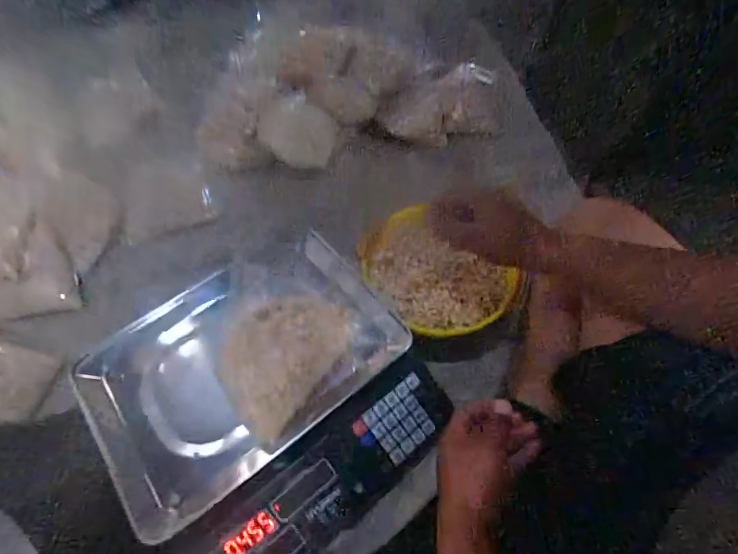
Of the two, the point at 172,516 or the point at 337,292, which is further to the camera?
the point at 337,292

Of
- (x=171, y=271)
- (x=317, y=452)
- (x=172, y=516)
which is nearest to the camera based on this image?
(x=172, y=516)

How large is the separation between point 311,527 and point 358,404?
135 millimetres

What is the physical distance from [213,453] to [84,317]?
17.27 inches

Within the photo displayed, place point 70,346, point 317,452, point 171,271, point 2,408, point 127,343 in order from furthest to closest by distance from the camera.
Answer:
point 171,271 > point 70,346 > point 2,408 > point 127,343 > point 317,452

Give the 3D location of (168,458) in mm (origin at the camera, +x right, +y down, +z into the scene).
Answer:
(-207, 188, 456)

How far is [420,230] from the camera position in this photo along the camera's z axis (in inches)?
25.66

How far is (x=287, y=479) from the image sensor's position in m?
0.473

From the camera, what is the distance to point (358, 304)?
0.554 meters

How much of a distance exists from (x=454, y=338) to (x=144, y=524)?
381 mm

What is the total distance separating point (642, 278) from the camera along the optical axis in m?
0.446

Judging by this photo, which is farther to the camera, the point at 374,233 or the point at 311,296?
the point at 374,233

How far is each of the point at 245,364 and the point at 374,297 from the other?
7.57 inches

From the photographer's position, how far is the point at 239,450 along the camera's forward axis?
45.9 centimetres

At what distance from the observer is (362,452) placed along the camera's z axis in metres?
0.498

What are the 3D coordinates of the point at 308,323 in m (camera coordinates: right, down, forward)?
(-0.070, 0.054, 0.505)

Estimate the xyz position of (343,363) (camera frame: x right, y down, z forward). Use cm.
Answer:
(-2.8, 9.7, 48.8)

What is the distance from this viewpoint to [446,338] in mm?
546

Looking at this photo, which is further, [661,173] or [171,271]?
[171,271]

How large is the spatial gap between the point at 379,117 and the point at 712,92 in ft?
1.884

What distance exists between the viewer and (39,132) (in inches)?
39.11

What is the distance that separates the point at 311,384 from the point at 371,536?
0.179 metres

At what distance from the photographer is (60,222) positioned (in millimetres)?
769
